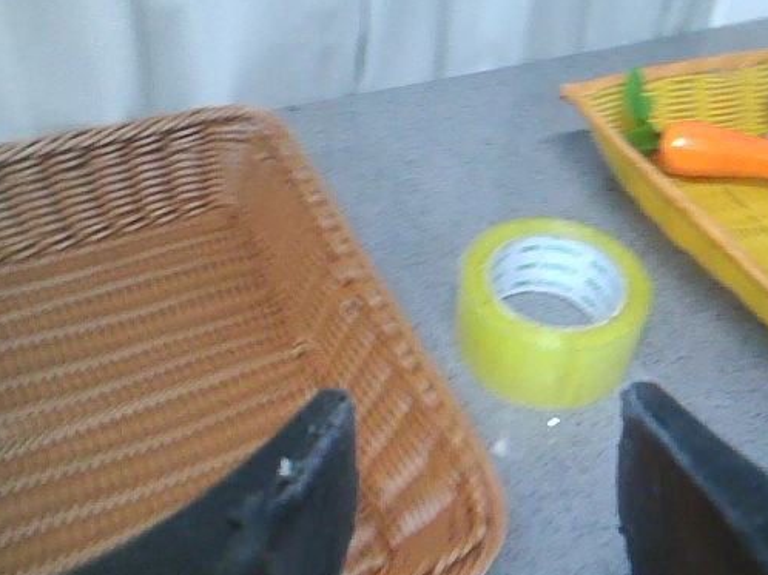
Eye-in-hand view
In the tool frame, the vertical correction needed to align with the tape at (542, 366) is 12.2 cm down.
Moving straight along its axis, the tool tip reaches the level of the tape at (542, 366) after 25.7 cm.
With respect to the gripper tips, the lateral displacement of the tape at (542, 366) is 3.3 cm right.
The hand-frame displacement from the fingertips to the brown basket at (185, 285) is 16.8 cm left, 9.6 cm down and 31.0 cm forward.
